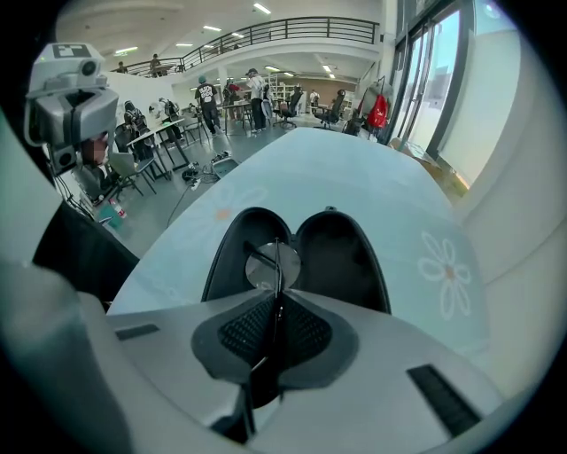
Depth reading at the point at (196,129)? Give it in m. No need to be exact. 2.76 m
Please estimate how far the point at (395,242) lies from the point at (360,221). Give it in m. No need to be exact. 0.06 m
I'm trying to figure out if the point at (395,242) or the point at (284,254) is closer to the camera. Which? The point at (284,254)
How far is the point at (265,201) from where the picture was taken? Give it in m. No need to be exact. 0.21 m
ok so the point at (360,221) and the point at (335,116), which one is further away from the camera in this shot The point at (335,116)
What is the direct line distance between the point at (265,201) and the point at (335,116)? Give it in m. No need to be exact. 3.65 m
